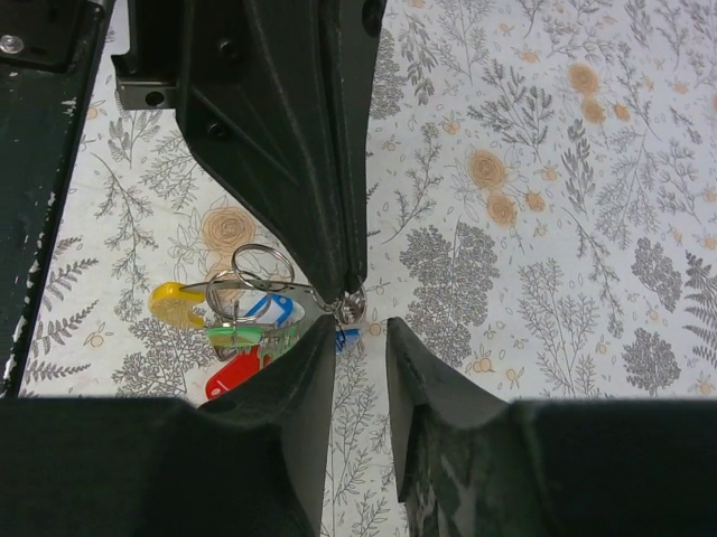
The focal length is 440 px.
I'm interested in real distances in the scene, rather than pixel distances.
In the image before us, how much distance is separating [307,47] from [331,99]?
1.4 centimetres

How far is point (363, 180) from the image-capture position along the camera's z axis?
13.1 cm

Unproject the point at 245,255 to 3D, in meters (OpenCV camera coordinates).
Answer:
(-0.087, -0.013, 0.328)

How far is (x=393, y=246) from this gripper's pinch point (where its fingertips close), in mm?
217

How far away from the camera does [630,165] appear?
453 mm

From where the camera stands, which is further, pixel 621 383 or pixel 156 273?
pixel 621 383

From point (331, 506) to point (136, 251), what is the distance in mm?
224

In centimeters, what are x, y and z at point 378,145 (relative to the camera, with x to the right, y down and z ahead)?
(1.4, -11.1, 38.3)

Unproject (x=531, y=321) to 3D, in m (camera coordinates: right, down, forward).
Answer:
(0.145, 0.041, 0.374)

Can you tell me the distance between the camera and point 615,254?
16.39 inches

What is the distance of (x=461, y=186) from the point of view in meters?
0.39

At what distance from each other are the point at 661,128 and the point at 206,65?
20.65 inches

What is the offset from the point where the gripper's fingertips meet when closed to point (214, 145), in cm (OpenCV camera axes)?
(-5.1, -6.3, 0.3)

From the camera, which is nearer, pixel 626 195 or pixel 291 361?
pixel 291 361

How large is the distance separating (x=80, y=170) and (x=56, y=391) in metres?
0.15

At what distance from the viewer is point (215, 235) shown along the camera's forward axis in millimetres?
327

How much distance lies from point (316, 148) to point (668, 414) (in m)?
0.10

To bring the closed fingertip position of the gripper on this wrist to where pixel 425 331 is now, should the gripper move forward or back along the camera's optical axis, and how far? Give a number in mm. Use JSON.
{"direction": "forward", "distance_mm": 199}

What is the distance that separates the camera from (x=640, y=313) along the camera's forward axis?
405 mm

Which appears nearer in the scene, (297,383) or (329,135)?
(297,383)

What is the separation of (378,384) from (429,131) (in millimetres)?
231

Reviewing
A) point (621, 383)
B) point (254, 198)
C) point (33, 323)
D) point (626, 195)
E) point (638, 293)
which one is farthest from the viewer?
point (626, 195)

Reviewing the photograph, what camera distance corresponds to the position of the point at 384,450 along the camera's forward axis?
1.038 feet

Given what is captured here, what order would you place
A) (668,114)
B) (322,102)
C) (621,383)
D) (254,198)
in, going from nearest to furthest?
(322,102) < (254,198) < (621,383) < (668,114)

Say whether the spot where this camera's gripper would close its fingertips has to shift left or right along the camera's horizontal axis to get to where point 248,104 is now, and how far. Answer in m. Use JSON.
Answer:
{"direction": "left", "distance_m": 0.036}

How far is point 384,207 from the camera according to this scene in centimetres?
36.9

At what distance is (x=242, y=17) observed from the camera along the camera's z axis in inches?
4.90
